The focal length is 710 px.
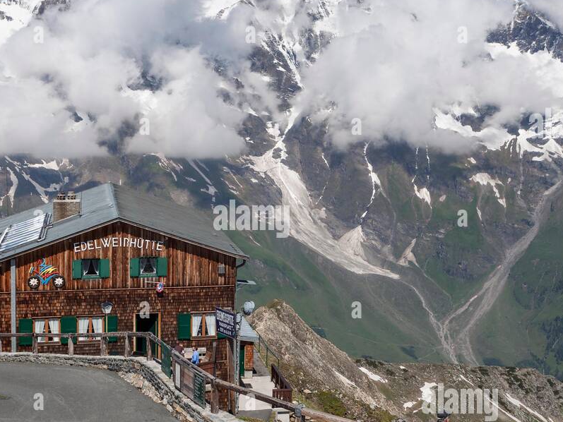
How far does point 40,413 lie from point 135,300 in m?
18.2

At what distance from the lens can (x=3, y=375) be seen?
97.1ft

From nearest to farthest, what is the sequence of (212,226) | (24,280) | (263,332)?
1. (24,280)
2. (212,226)
3. (263,332)

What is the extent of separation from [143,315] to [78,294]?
3.91 m

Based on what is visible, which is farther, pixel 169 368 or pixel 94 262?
pixel 94 262

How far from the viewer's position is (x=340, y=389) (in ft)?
232

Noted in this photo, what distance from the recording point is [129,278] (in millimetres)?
41469

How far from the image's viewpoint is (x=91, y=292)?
40.5 meters

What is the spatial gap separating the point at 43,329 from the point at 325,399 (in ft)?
71.3

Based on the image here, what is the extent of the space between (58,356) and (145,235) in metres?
10.2

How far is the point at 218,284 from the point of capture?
44461mm

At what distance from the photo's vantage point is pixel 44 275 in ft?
131

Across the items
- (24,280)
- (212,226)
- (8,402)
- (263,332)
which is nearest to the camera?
(8,402)

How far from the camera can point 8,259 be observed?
3905 centimetres

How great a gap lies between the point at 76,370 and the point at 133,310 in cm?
1029

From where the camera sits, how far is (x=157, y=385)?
27.0 metres

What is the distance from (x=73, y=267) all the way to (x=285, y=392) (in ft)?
47.1

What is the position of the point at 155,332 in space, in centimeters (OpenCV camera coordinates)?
(-753, 722, 4190)

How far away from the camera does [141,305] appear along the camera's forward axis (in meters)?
41.4

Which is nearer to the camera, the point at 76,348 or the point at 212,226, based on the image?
the point at 76,348

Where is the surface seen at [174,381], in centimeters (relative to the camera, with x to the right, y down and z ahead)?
(-395, 632, 2597)

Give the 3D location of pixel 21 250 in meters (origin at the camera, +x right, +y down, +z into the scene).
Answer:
(-14.53, 2.19, 39.27)

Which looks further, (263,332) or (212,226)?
(263,332)
